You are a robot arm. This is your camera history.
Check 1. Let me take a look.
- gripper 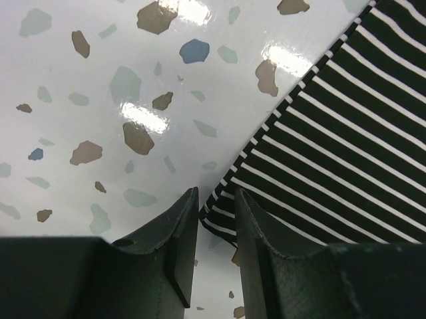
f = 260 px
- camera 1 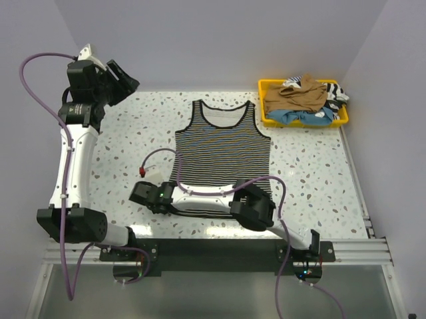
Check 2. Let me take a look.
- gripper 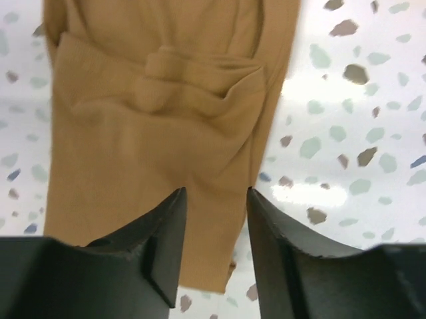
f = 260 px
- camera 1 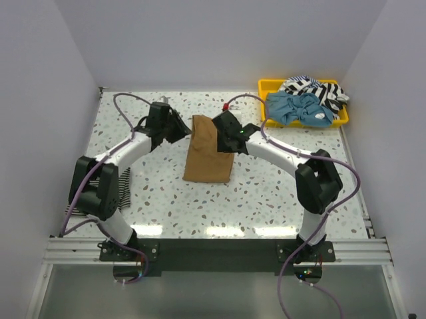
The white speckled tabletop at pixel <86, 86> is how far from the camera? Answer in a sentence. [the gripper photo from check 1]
The distance between the lens and the white speckled tabletop at pixel <86, 86> is 145mm.
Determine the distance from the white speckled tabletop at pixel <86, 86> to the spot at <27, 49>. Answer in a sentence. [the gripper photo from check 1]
The 3D distance between the white speckled tabletop at pixel <86, 86> and the spot at <27, 49> comes to 36mm.
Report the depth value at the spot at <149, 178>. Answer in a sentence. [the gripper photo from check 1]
Along the camera's viewing axis, the spot at <149, 178> is 158mm out.
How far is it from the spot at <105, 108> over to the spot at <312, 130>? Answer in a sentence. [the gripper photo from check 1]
From the spot at <105, 108> to the spot at <312, 130> it is 117mm.
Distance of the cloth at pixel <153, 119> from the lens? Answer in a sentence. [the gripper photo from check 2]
The camera sees the cloth at pixel <153, 119> at a depth of 211mm.
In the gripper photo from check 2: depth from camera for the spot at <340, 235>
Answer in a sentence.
The estimated depth of the spot at <340, 235> from the camera is 246mm.
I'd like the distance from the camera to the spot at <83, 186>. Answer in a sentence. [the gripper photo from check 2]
The range from the camera to the spot at <83, 186> is 233mm.
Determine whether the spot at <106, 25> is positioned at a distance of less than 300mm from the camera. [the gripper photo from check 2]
yes
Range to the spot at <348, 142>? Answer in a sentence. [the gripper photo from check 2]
The distance between the camera and the spot at <348, 142> comes out to 227mm.
